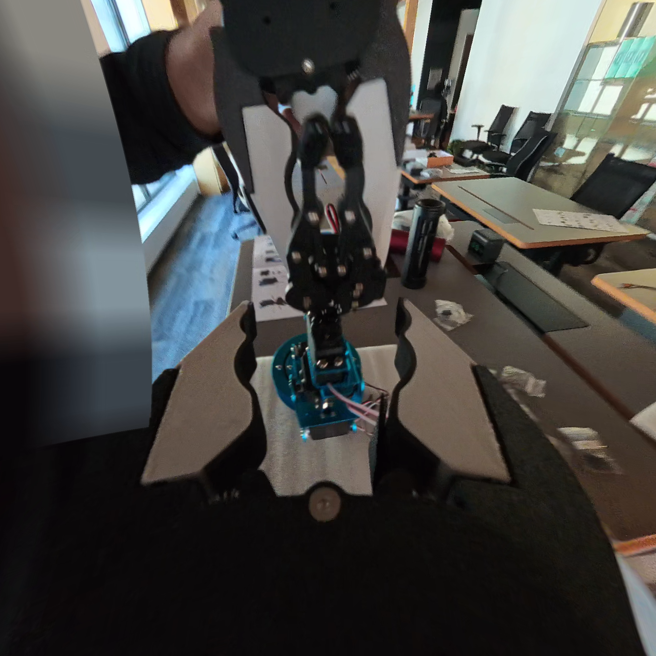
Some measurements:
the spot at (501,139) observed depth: 482.4 centimeters.
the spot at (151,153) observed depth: 30.7 centimeters.
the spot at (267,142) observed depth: 14.7 centimeters.
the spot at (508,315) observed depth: 55.2 centimeters.
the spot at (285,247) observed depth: 16.7 centimeters.
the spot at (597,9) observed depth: 342.4 centimeters.
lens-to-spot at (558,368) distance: 45.0 centimeters.
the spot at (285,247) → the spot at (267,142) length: 5.4 centimeters.
